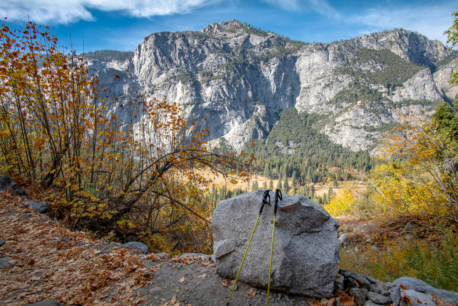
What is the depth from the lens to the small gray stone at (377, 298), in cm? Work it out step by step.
Opposite edges: (367, 295), (391, 301)
True size across the view ≈ 39.3 cm
Size in pixels = √((391 − 367)² + (301 − 295)²) = 25 px
Focal length ≈ 210 px
Distance = focal length × true size ÷ size in pixels = 210 × 39.3 ÷ 25 = 330.1 cm
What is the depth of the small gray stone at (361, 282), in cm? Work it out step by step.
Opposite edges: (351, 274), (369, 287)
True size across the view ≈ 39.8 cm
Size in pixels = √((369 − 351)² + (287 − 274)²) = 22 px
Distance = focal length × true size ÷ size in pixels = 210 × 39.8 ÷ 22 = 379.9 cm
